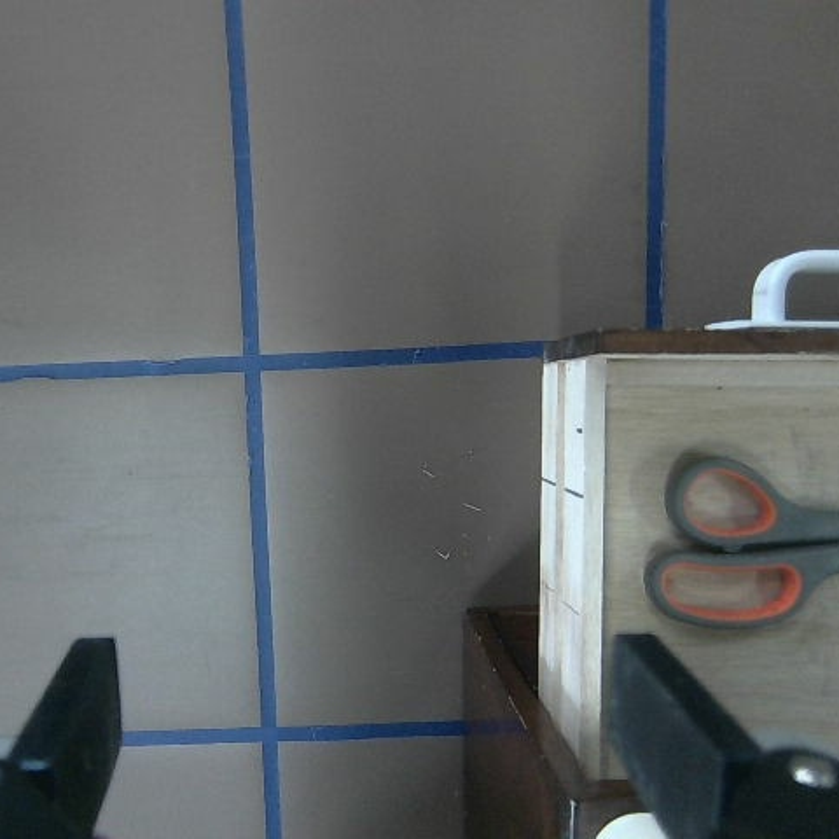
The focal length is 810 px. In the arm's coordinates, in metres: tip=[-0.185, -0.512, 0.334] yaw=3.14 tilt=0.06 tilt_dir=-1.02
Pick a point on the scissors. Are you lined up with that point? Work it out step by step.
Scissors: at (778, 549)
Spot straight below the gripper: (334, 484)
Gap right in the picture ~ 0.192 m
Gap up in the picture ~ -0.012 m
Picture right, in the arm's axes = (cos(yaw), sin(yaw)) = (cos(3.14), sin(3.14)) = (-1.000, 0.002)
Picture up, in the arm's axes = (-sin(yaw), cos(yaw)) = (-0.002, -1.000)
Move = gap right * picture right + gap up * picture up = 0.192 * (-1.000, 0.002) + (-0.012) * (-0.002, -1.000) = (-0.192, 0.012) m
Target = tip + move = (-0.185, -0.512) + (-0.192, 0.012) = (-0.377, -0.500) m
Distance to move = sqrt((-0.192)**2 + 0.012**2) = 0.192 m
Lined up (within 0.02 m)? 0.192 >= 0.02, so no
